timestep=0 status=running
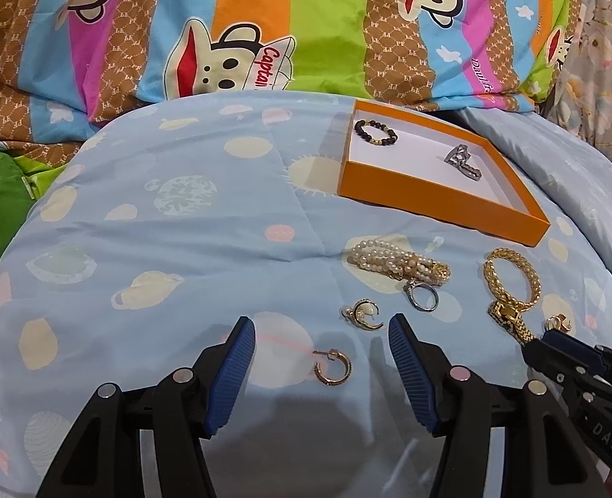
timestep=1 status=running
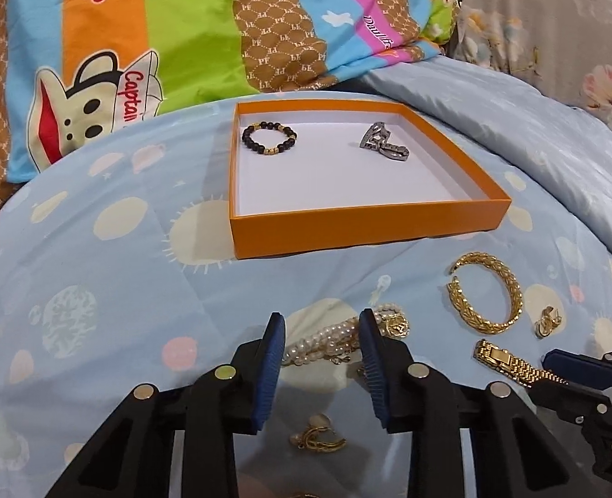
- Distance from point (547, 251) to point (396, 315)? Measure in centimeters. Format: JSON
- {"estimate_cm": 17.7}
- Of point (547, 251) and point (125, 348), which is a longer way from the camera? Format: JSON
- {"estimate": "point (547, 251)"}
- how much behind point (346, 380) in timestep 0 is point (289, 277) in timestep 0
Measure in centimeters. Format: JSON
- {"estimate_cm": 3.9}
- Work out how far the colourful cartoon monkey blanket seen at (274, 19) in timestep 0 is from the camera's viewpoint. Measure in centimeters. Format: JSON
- {"estimate_cm": 35.3}
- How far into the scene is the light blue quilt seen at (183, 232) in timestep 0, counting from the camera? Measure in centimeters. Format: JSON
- {"estimate_cm": 17.5}
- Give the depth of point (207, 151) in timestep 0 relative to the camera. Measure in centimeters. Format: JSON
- {"estimate_cm": 25.1}
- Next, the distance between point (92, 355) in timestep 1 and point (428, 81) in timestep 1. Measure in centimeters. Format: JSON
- {"estimate_cm": 58.1}
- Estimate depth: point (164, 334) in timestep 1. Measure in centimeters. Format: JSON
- {"estimate_cm": 12.8}
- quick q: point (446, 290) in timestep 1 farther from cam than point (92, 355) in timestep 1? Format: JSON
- {"estimate": true}
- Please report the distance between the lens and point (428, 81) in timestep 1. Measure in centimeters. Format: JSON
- {"estimate_cm": 41.0}
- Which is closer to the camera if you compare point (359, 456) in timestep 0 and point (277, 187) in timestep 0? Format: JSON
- {"estimate": "point (359, 456) in timestep 0"}
